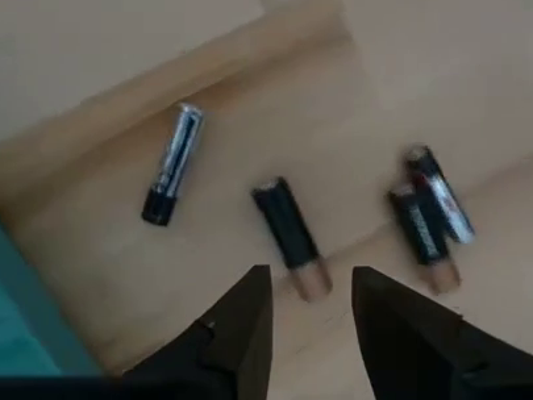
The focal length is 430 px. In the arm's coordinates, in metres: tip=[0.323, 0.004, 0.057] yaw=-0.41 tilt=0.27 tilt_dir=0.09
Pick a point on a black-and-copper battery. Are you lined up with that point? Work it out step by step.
Black-and-copper battery: at (274, 199)
Spot straight below the gripper: (268, 233)
Gap right in the image ≈ 0.002 m
Gap up in the image ≈ 0.013 m
Image right, in the arm's axes = (cos(yaw), sin(yaw)) = (cos(-0.41), sin(-0.41)) = (0.917, -0.399)
Image up, in the arm's axes = (-sin(yaw), cos(yaw)) = (0.399, 0.917)
Move = gap right × image right + gap up × image up = 0.002 × (0.917, -0.399) + 0.013 × (0.399, 0.917) = (0.007, 0.011) m
Goal = tip + move = (0.323, 0.004) + (0.007, 0.011) = (0.330, 0.015) m
Length of the move = √(0.007² + 0.011²) = 0.013 m
Lined up (within 0.02 m)? 0.013 < 0.02, so yes
